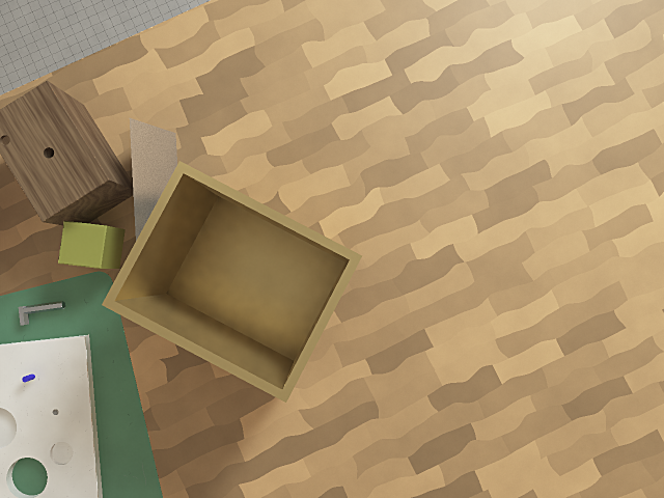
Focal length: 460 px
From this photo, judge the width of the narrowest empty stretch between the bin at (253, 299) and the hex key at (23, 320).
About 10 centimeters.
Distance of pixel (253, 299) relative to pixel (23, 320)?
About 24 centimeters.
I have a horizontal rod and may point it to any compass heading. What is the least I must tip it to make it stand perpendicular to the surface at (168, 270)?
About 0 degrees.
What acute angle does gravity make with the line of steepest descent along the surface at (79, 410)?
About 90 degrees.
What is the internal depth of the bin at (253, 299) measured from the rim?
About 12 centimeters.
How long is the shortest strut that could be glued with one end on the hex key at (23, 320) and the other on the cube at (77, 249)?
About 4 centimeters.
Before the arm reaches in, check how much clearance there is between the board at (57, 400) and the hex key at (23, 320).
About 2 centimeters.
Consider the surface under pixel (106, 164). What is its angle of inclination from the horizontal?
About 90 degrees.
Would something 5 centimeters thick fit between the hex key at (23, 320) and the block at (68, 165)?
Yes.
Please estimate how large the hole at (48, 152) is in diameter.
About 1 centimeter.
